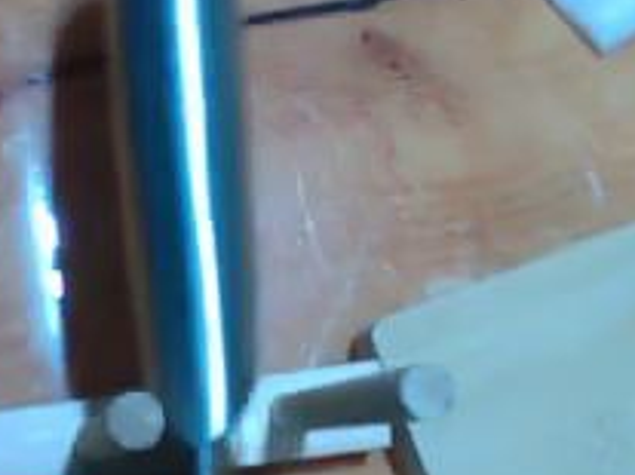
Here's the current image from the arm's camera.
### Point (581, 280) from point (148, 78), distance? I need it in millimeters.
135 mm

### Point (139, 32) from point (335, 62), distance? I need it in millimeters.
119 mm

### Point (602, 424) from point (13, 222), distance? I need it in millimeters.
137 mm

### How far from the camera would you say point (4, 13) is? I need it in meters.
0.320 m

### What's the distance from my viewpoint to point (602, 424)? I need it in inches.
12.4 in

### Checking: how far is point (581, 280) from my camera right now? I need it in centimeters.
32.0 cm

